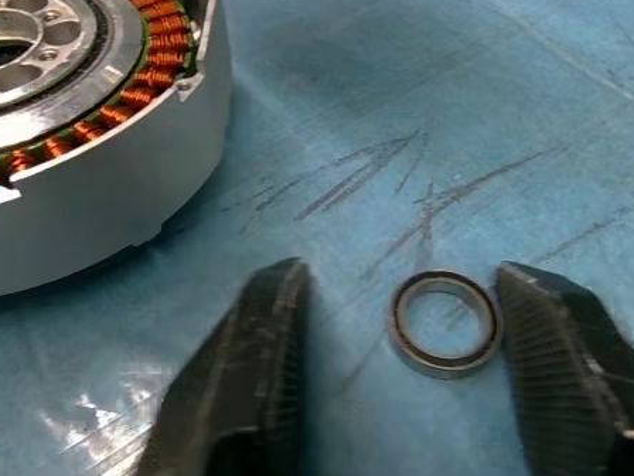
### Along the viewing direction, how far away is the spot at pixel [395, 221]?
about 0.116 meters

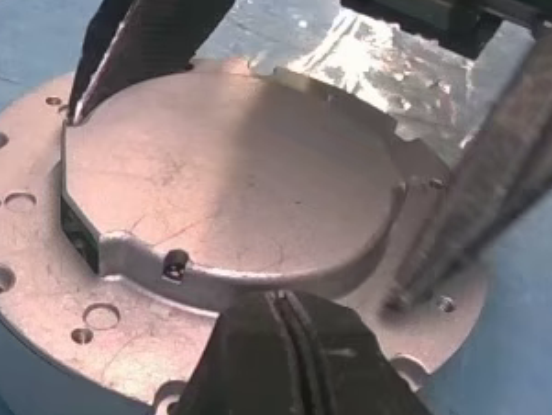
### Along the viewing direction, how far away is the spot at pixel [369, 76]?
about 0.248 meters

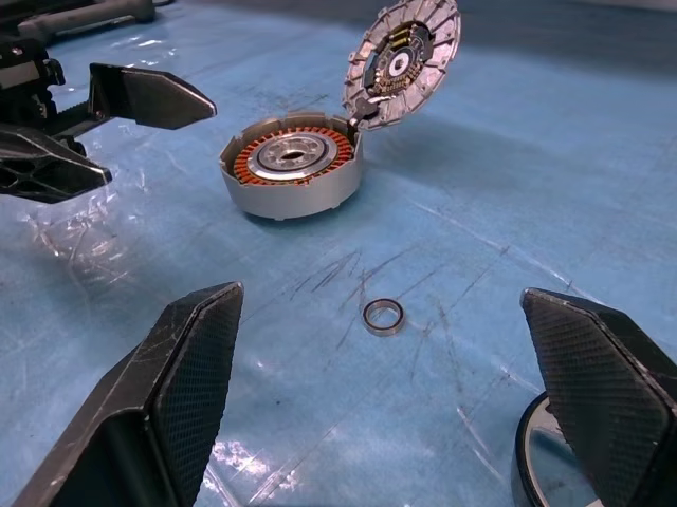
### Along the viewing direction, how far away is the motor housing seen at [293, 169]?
about 0.256 meters

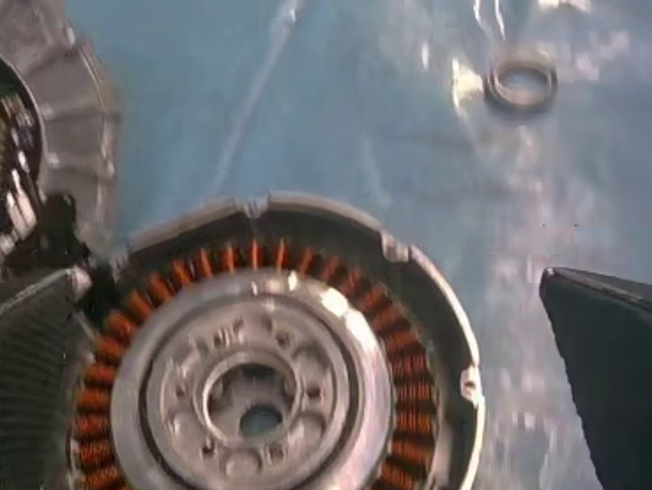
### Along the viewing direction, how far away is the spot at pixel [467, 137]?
about 0.204 meters

